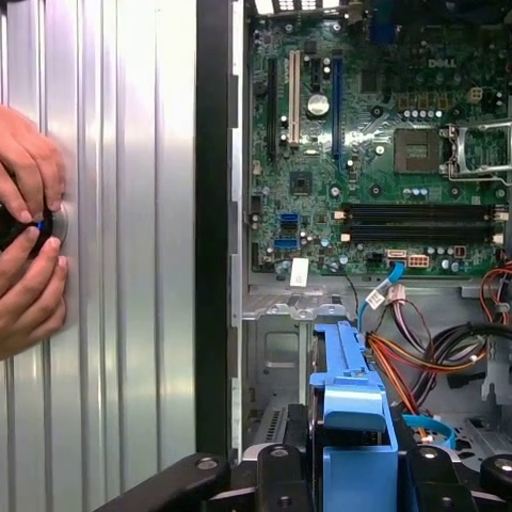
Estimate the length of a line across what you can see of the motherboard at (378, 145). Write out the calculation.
True span ≈ 21.8 cm
Edges: (376, 273), (381, 44)
Span in pixels = √((381 − 376)² + (273 − 44)²) = 229 px
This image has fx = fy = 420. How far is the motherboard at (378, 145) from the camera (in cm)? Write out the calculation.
Depth = focal length × true span / span in pixels = 420 × 21.8 / 229 = 40.0 cm
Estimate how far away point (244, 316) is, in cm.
27.3
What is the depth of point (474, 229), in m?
0.397
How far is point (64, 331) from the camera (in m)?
0.432
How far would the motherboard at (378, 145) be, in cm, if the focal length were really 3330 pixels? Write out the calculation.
Depth = focal length × true span / span in pixels = 3330 × 21.8 / 229 = 317.0 cm
